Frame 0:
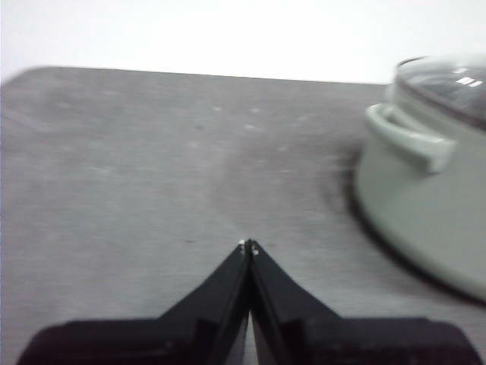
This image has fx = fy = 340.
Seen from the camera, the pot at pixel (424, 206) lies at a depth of 26.2 centimetres.
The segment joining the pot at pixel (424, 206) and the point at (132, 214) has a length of 25.2 centimetres.
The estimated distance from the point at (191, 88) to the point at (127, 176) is 32.6 centimetres.
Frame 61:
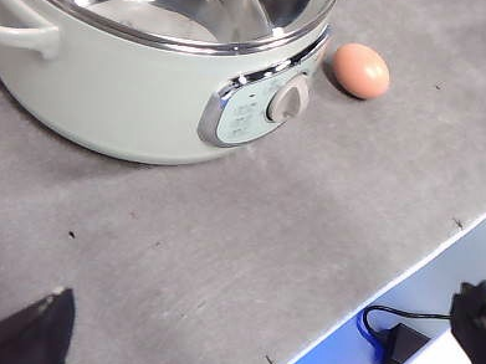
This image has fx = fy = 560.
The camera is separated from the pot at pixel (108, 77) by 33.8 centimetres.
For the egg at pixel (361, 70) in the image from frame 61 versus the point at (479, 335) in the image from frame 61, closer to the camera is the point at (479, 335) in the image from frame 61.
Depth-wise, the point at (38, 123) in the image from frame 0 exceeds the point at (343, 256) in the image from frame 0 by 16.6 centimetres.
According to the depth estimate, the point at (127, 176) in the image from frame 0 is 38.3 centimetres from the camera.
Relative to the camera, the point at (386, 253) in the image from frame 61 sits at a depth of 45.5 centimetres.
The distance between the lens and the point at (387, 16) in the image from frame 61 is 61.9 centimetres.
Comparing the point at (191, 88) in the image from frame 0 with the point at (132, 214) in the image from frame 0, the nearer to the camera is the point at (132, 214) in the image from frame 0.
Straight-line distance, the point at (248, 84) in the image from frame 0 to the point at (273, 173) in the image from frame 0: 35.1 centimetres.
